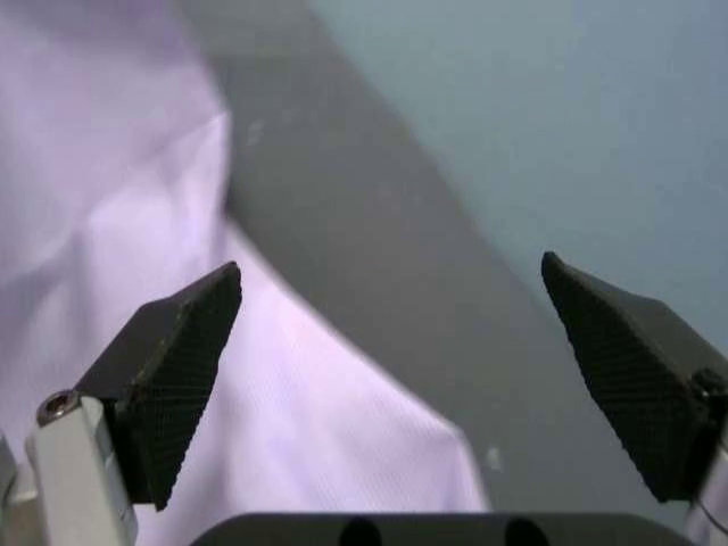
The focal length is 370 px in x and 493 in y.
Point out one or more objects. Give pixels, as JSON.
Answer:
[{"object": "shirt", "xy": [102, 205]}]

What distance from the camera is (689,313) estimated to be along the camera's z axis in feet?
1.272
